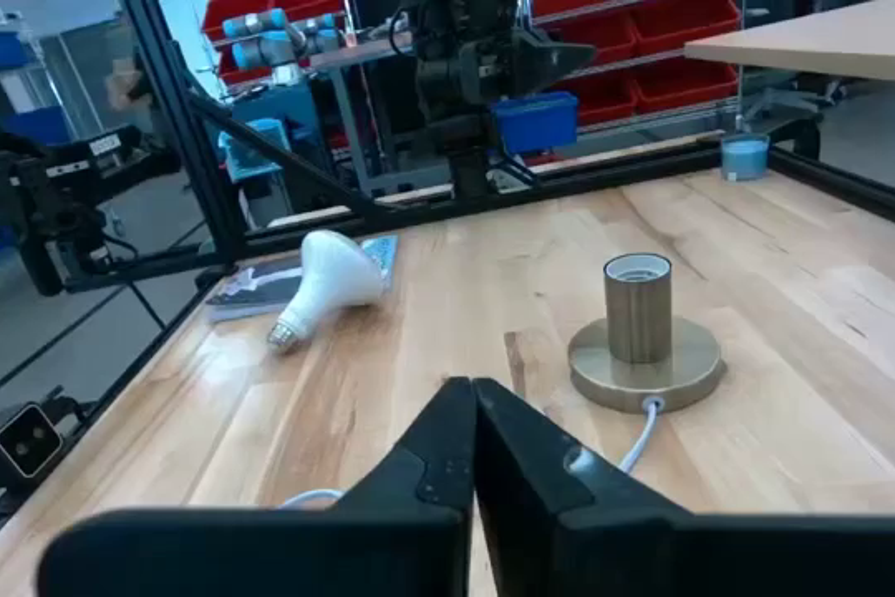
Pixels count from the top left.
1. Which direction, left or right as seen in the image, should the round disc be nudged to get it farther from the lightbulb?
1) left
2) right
2) right
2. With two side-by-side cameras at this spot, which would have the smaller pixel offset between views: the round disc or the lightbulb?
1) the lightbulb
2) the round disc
1) the lightbulb
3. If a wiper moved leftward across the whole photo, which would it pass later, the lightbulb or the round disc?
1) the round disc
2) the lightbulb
2) the lightbulb
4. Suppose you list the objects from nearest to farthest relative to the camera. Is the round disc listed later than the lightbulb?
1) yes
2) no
2) no
